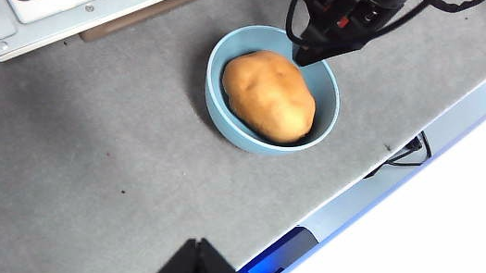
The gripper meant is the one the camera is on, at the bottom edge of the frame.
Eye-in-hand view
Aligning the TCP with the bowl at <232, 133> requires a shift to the right.
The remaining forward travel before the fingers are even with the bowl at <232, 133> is 0.252m.
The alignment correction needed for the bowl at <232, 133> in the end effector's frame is 0.031m right and 0.030m down.
